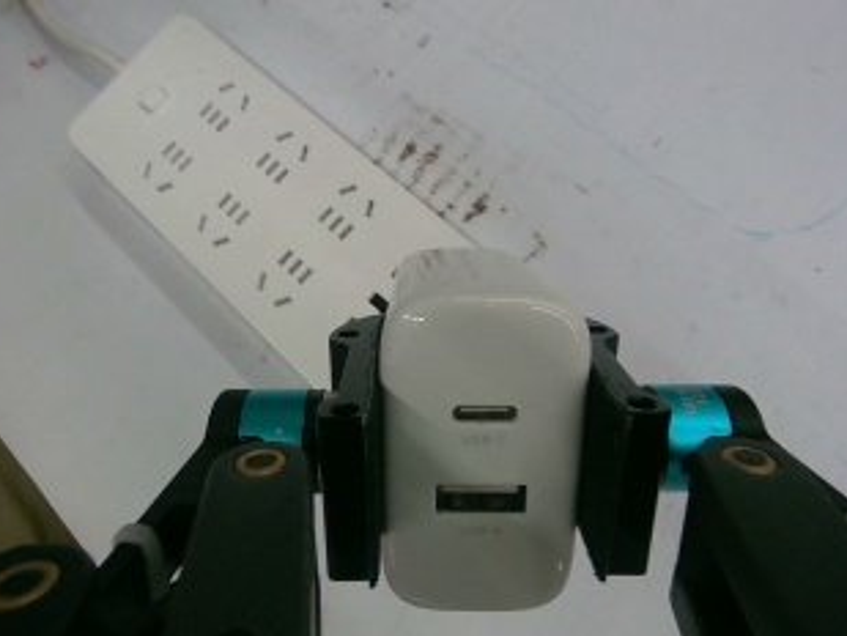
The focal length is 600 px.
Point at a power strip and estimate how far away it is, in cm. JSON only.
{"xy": [286, 217], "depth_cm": 25.8}
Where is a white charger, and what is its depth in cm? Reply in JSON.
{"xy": [483, 335], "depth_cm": 8.3}
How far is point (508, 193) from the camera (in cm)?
27.3
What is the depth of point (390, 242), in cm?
24.7
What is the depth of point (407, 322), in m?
0.083
